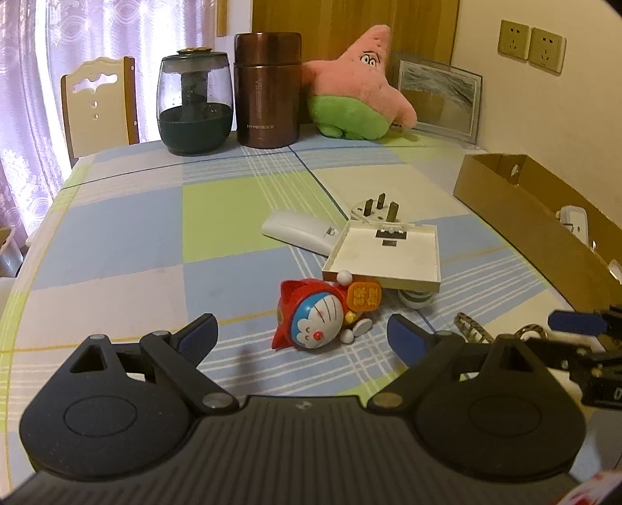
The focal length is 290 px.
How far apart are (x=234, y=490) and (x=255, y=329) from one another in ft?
0.560

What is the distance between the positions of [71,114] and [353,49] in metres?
1.108

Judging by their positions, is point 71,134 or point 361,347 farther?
point 71,134

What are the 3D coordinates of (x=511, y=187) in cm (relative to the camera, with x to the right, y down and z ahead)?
(24.9, -7.1, 27.6)

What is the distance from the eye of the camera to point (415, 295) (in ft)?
0.711

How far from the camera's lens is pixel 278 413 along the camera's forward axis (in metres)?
0.056

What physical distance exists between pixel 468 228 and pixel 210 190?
0.325 meters

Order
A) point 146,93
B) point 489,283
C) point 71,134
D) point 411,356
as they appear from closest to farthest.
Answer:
point 411,356, point 489,283, point 71,134, point 146,93

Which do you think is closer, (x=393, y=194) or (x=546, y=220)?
(x=546, y=220)

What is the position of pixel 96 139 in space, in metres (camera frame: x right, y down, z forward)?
(-0.817, -0.428, 0.879)

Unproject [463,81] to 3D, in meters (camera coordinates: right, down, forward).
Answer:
(0.366, -0.375, 0.505)

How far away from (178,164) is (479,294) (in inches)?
16.87

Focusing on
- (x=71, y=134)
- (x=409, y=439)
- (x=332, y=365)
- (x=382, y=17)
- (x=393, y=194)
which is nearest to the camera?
(x=409, y=439)

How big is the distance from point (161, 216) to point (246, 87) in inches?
9.71

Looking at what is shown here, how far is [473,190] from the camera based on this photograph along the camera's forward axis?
1.108ft

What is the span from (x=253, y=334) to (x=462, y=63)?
0.767 metres

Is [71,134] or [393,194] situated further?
[71,134]

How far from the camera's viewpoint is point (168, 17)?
86.6 cm

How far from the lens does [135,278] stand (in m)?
0.226

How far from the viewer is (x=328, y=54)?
47.9 cm

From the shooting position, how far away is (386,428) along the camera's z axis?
0.050 m

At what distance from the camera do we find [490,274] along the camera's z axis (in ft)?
0.847

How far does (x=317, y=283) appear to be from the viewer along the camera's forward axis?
18.4 centimetres
